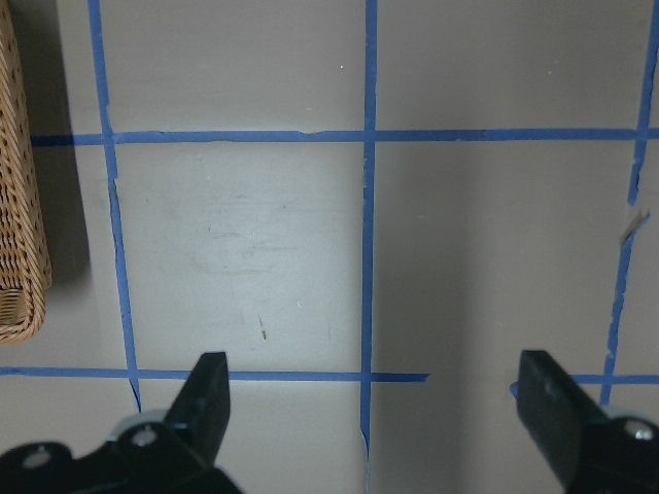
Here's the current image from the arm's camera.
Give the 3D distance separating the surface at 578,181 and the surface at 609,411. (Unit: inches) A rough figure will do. 9 in.
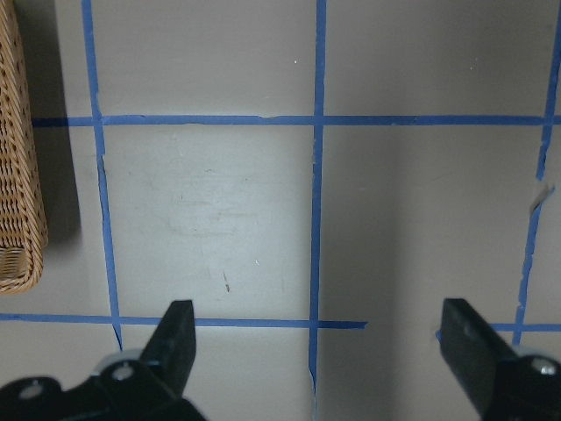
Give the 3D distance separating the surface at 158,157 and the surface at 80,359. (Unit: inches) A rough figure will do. 11 in.
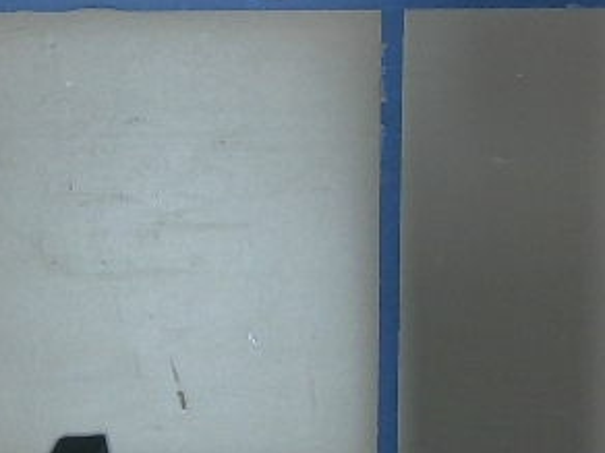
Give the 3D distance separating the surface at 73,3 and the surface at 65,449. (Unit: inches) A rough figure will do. 13 in.
